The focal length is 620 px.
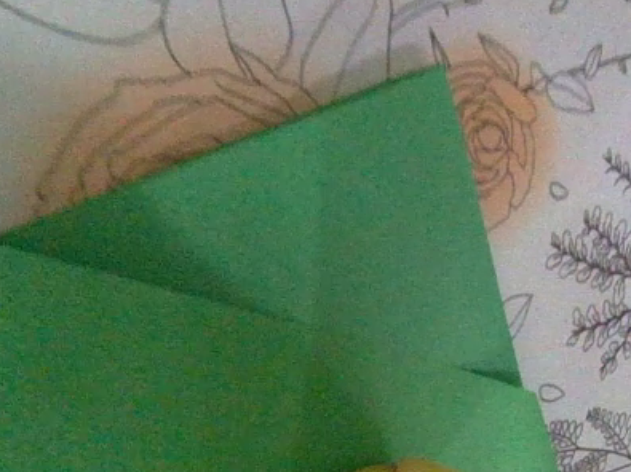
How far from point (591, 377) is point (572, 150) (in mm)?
44

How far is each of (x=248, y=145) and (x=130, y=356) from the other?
1.06 inches

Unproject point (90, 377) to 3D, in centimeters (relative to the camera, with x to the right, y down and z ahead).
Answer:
(-2.3, 1.4, 6.5)

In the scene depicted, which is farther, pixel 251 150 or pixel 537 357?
pixel 537 357

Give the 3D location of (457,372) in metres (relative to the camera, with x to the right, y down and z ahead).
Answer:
(0.022, 0.021, 0.092)

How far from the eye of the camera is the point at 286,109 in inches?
3.10

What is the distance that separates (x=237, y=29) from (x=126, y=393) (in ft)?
0.140

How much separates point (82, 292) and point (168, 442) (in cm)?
1.9

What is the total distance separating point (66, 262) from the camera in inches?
2.61

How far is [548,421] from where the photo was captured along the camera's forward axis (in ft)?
0.359

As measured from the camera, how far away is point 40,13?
6.6 centimetres

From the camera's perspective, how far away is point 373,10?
82 millimetres

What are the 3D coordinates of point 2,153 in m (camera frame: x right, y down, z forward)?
(-0.031, -0.008, 0.066)

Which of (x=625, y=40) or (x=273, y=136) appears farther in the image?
(x=625, y=40)

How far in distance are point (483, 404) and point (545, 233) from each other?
3.1 cm

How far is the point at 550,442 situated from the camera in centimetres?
10.7

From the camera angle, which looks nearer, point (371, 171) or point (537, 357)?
point (371, 171)

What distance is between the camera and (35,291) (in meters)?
0.064

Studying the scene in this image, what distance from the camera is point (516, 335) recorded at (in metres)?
0.103

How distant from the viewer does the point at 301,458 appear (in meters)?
0.079

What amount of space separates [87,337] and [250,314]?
0.018 m
